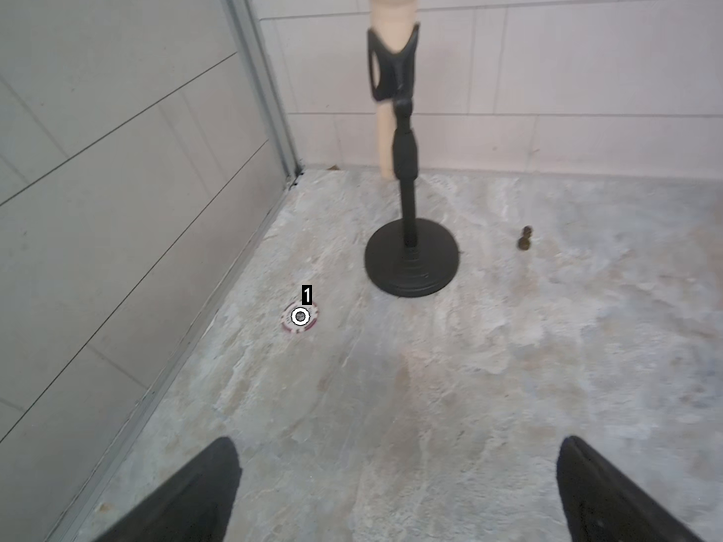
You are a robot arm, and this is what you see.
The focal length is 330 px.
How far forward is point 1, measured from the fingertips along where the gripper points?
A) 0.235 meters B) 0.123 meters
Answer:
A)
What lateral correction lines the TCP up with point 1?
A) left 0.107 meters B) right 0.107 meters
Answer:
A)
